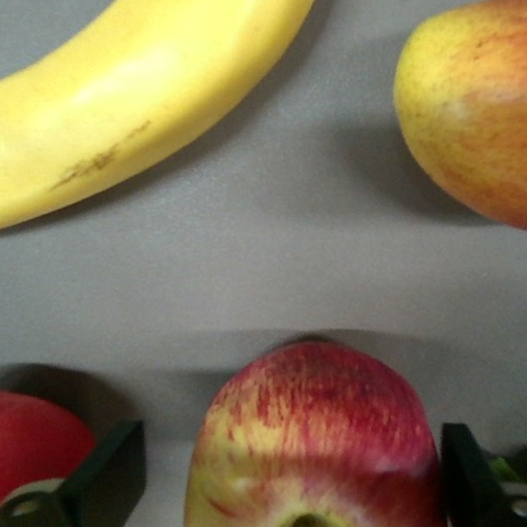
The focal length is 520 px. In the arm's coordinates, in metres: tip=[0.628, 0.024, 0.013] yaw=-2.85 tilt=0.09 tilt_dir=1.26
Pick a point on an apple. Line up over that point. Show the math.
Apple: pixel (316, 474)
Going straight down, the gripper lands at: (292, 452)
Error right in the image ≈ 0.011 m
Error up in the image ≈ 0.022 m, ignoring height (the point only appears below the landing spot because of the viewpoint)
Image right, in the arm's axes = (cos(yaw), sin(yaw)) = (cos(-2.85), sin(-2.85)) = (-0.958, -0.287)
Image up, in the arm's axes = (-sin(yaw), cos(yaw)) = (0.287, -0.958)
Move = error right × image right + error up × image up = 0.011 × (-0.958, -0.287) + 0.022 × (0.287, -0.958) = (-0.004, -0.024) m
New position = tip + move = (0.628, 0.024) + (-0.004, -0.024) = (0.624, 0.000) m
Length of the move = √((-0.004)² + (-0.024)²) = 0.024 m
Lined up before the move (within 0.02 m)? 0.024 ≥ 0.02, so no
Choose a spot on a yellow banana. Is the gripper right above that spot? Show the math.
Yellow banana: pixel (8, 152)
Going straight down, the gripper lands at: (292, 452)
Error right in the image ≈ -0.068 m
Error up in the image ≈ 0.094 m
Image right, in the arm's axes = (cos(yaw), sin(yaw)) = (cos(-2.85), sin(-2.85)) = (-0.958, -0.287)
Image up, in the arm's axes = (-sin(yaw), cos(yaw)) = (0.287, -0.958)
Move = error right × image right + error up × image up = -0.068 × (-0.958, -0.287) + 0.094 × (0.287, -0.958) = (0.092, -0.071) m
New position = tip + move = (0.628, 0.024) + (0.092, -0.071) = (0.720, -0.047) m
Length of the move = √(0.092² + (-0.071)²) = 0.116 m
Lined up (within 0.02 m)? 0.116 ≥ 0.02, so no
